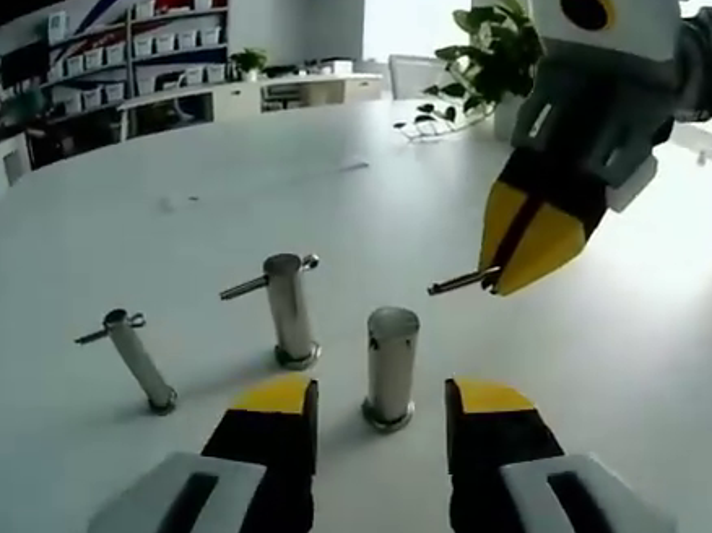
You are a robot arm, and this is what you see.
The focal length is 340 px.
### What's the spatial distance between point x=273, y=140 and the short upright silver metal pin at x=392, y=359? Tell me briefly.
I get 60.6cm.

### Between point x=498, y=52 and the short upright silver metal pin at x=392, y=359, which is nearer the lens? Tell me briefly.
The short upright silver metal pin at x=392, y=359 is closest.

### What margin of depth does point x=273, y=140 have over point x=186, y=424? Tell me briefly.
48.4cm farther.

